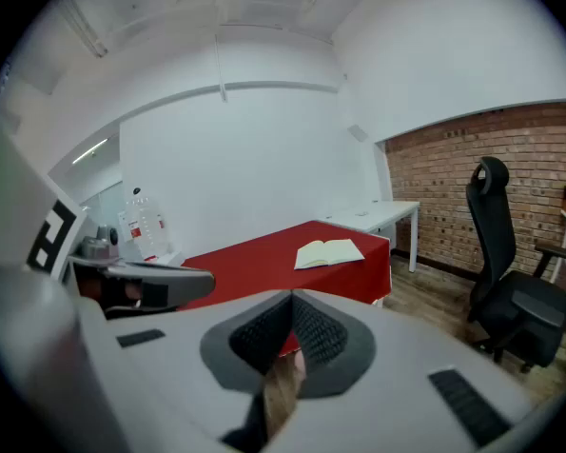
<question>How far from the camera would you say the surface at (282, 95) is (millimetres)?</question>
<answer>1104 mm</answer>
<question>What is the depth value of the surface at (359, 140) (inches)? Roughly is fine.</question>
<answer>55 in</answer>
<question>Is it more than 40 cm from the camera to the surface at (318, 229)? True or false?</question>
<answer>true</answer>
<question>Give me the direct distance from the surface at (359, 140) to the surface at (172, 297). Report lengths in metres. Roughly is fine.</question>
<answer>1.95 m</answer>
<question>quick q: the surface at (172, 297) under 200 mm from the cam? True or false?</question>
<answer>true</answer>
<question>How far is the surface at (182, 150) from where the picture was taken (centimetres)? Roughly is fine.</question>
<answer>96 cm</answer>
